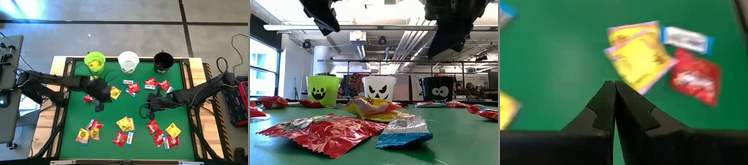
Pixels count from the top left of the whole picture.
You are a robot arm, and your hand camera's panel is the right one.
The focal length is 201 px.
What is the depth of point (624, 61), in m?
0.298
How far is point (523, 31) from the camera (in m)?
0.298
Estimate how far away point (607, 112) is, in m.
0.069
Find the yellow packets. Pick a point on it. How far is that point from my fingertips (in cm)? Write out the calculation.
Where the fingertips would meet: at (616, 91), depth ≈ 11.0 cm
Yellow packets: at (638, 55), depth ≈ 30.0 cm
Forward = object depth - fingertip depth = 30.0 - 11.0 = 19.0 cm
Right of the fingertips ≈ 5.1 cm
Down from the fingertips ≈ -1.9 cm
Straight-line distance = √(forward² + right² + down²) = √(19.0² + 5.1² + (-1.9)²) = 19.8 cm
